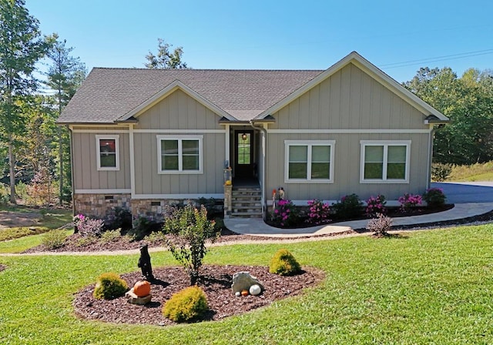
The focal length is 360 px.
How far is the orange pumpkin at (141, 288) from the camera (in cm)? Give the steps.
Edge pixels: (132, 289), (151, 289)
True size ≈ 29.1 cm
Apparent size = 151 − 132 = 19 px
Depth = focal length × true size / apparent size = 360 × 29.1 / 19 = 551.4 cm
